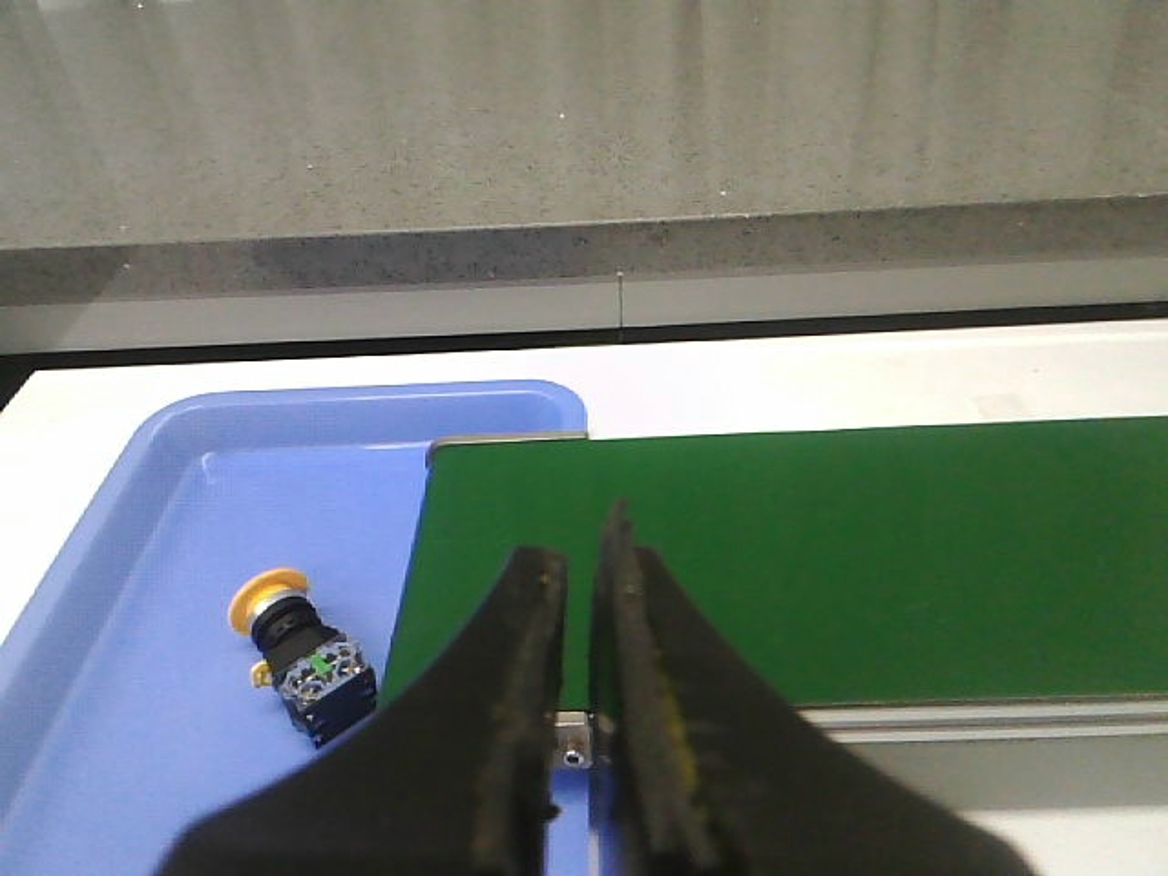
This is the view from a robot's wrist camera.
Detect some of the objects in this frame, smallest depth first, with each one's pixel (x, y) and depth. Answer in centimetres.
1. green board: [1006, 561], 36.4 cm
2. blue tray: [130, 712], 40.9 cm

